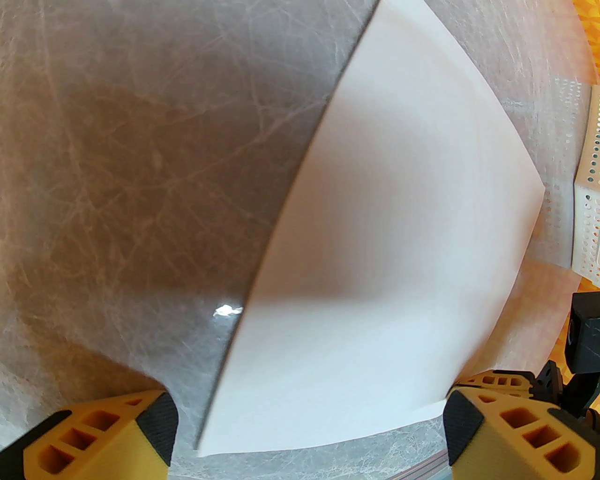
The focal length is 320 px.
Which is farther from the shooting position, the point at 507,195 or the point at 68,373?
the point at 507,195

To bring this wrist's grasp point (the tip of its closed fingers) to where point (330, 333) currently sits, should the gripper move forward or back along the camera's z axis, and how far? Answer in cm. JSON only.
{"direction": "forward", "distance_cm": 2.3}

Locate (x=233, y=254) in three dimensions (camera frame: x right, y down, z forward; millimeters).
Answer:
(-19, 1, 86)

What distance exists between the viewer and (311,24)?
7.3 cm

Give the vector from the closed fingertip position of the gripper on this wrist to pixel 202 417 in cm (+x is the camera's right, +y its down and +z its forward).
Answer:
(-3.2, 1.6, 0.8)

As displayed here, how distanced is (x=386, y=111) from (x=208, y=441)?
14.0 cm

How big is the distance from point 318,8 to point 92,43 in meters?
0.065

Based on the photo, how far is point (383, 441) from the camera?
0.580 ft

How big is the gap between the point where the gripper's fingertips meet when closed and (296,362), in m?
0.020

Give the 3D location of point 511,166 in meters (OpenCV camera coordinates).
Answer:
(0.123, -0.050, 0.148)

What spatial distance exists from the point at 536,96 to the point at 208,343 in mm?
246

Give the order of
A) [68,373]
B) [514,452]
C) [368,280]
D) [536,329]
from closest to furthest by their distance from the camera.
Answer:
[514,452] < [68,373] < [368,280] < [536,329]

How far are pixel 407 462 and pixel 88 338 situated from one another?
281mm

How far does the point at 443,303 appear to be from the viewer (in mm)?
149

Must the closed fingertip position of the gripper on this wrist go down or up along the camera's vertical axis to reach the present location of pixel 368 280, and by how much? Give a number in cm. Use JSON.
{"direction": "up", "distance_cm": 3.5}

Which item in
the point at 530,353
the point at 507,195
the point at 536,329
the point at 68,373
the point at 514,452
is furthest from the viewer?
the point at 530,353

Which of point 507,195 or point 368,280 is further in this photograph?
point 507,195

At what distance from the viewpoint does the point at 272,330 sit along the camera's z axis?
3.99 inches

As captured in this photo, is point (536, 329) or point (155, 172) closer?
point (155, 172)

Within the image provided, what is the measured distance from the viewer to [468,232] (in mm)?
140

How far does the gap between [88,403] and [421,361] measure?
159mm

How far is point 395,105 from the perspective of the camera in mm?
96

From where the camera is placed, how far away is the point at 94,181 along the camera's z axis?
0.062 meters

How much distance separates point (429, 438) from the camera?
227 millimetres

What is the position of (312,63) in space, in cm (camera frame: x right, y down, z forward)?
(0.3, -5.4, 7.8)

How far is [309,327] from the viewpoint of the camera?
0.109 metres
